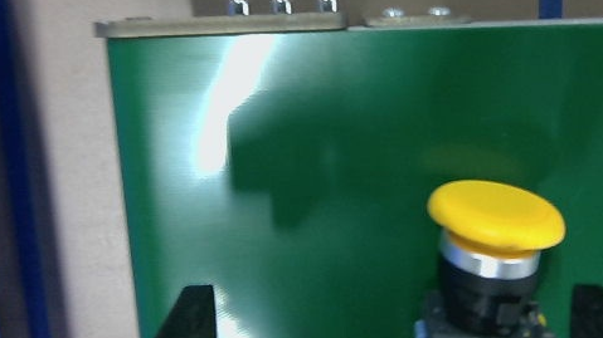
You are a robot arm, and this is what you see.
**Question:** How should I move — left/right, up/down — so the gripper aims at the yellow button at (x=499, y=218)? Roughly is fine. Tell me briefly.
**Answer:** 0.03 m to the right and 0.01 m up, roughly.

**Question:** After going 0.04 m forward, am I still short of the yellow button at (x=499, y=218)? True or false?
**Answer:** False

